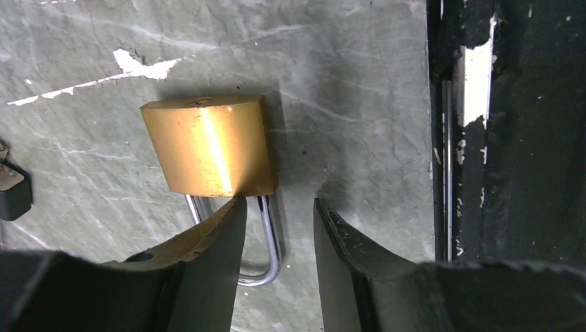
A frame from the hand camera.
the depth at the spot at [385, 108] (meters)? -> Around 0.122 m.
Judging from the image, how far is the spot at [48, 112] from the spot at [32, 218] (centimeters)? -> Around 10.1 cm.
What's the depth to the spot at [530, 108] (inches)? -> Around 4.3 in.
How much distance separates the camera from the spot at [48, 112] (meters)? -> Around 0.163 m.
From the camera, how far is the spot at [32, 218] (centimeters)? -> Around 21.5 cm.
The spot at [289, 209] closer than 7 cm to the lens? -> No.
